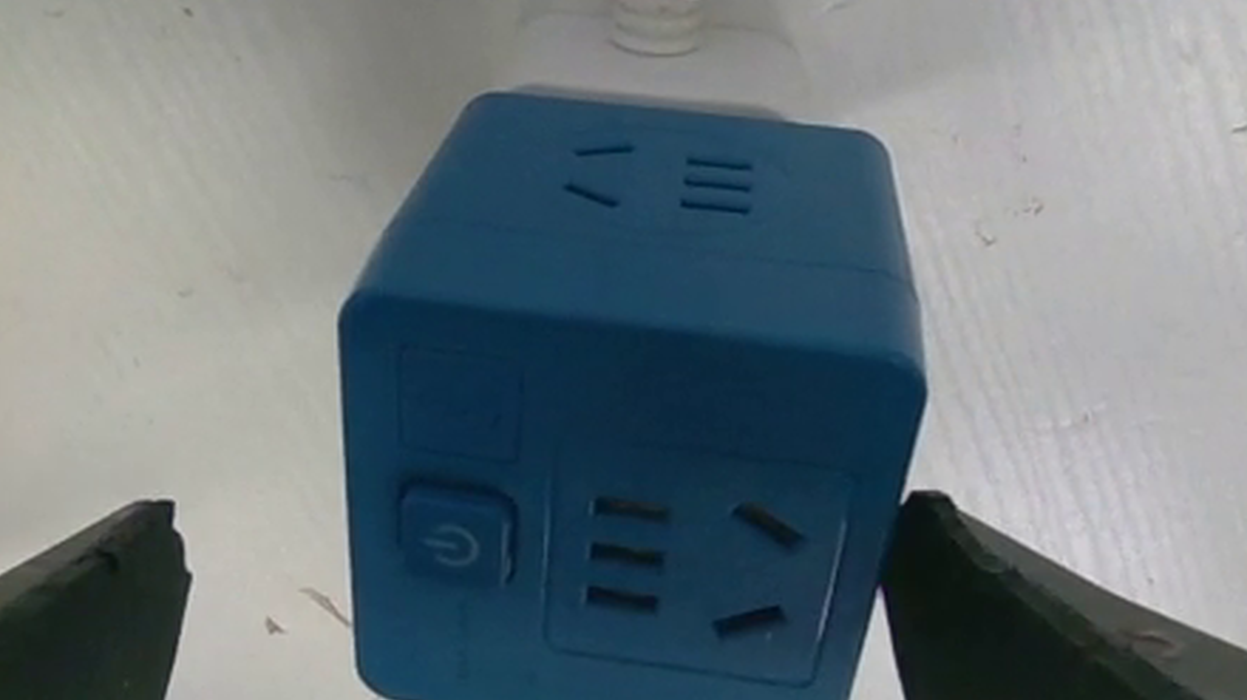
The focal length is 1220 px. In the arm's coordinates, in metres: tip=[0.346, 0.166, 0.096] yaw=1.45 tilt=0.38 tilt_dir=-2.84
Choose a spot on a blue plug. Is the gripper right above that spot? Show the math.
Blue plug: pixel (627, 437)
Going straight down, the gripper lands at: (523, 520)
Offset right in the picture ≈ 0.013 m
Offset up in the picture ≈ 0.023 m
Picture right, in the arm's axes = (cos(yaw), sin(yaw)) = (cos(1.45), sin(1.45)) = (0.121, 0.993)
Picture up, in the arm's axes = (-sin(yaw), cos(yaw)) = (-0.993, 0.121)
Move = offset right × picture right + offset up × picture up = 0.013 × (0.121, 0.993) + 0.023 × (-0.993, 0.121) = (-0.021, 0.016) m
Goal = tip + move = (0.346, 0.166) + (-0.021, 0.016) = (0.325, 0.182) m
Length of the move = √((-0.021)² + 0.016²) = 0.026 m
Lined up (within 0.02 m)? 0.026 ≥ 0.02, so no
